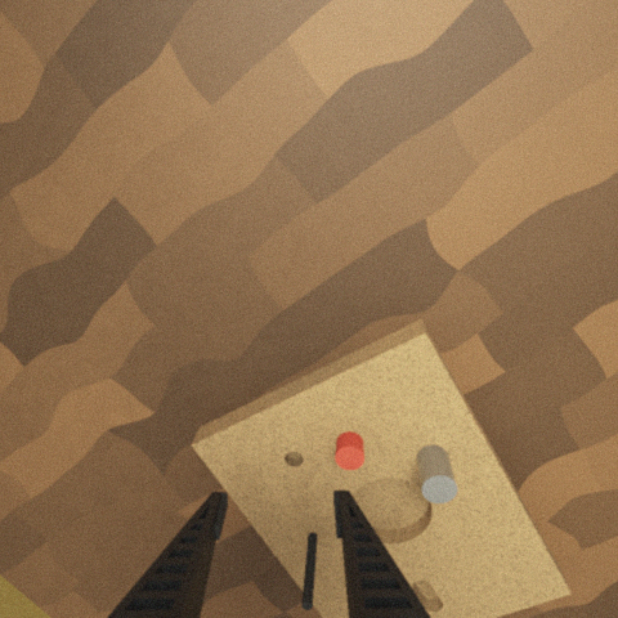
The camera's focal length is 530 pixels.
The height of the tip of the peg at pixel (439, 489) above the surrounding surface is 21 millimeters.
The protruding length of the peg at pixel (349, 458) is 11 millimeters.
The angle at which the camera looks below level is 68 degrees.
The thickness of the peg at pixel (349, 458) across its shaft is 13 millimeters.
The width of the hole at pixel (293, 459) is 9 millimeters.
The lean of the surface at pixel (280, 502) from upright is 90 degrees.
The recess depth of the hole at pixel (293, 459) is 6 millimeters.
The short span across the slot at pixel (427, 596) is 9 millimeters.
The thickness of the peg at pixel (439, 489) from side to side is 15 millimeters.
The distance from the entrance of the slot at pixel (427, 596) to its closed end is 8 millimeters.
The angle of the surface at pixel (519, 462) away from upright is 90 degrees.
